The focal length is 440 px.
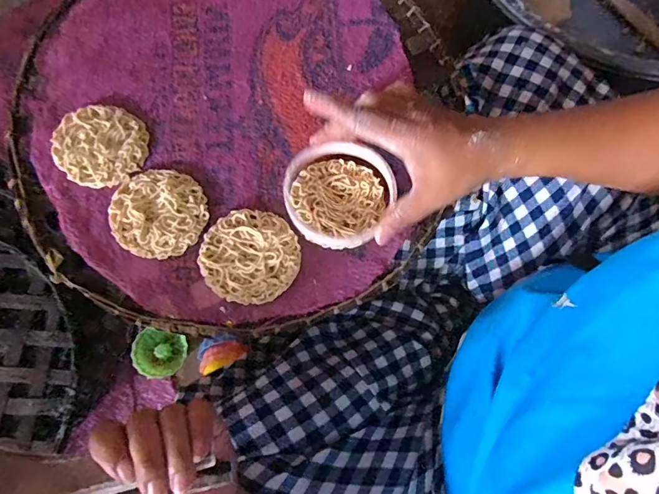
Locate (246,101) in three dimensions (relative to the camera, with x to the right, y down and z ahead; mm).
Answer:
(-74, -130, 395)

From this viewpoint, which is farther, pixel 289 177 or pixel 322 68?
pixel 322 68

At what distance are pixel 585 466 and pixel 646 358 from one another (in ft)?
0.20

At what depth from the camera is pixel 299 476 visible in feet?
1.08

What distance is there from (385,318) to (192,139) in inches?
9.82

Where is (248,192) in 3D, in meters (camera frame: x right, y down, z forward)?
(-0.068, -0.046, 0.371)

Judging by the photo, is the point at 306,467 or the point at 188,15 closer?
the point at 306,467

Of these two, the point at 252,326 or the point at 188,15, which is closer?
the point at 252,326

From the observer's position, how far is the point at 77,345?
0.50 m

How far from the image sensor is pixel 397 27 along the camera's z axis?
40.8 cm

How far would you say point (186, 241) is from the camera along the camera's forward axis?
34.8 centimetres

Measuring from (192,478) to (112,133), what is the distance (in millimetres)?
279

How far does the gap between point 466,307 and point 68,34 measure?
18.08 inches

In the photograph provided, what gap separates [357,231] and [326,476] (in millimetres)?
191

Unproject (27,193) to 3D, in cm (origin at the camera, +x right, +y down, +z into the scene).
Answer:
(-24.7, -4.4, 36.1)

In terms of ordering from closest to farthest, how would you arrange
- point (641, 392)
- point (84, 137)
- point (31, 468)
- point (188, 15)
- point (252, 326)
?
point (641, 392) → point (31, 468) → point (252, 326) → point (84, 137) → point (188, 15)

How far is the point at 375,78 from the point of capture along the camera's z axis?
397 mm

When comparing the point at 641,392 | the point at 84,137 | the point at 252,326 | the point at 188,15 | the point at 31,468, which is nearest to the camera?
the point at 641,392

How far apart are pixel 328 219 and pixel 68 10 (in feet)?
1.03

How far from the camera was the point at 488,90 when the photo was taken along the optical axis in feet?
1.35

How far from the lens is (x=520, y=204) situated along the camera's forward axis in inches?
16.31

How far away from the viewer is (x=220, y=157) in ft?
1.25

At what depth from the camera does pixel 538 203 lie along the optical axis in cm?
40.7
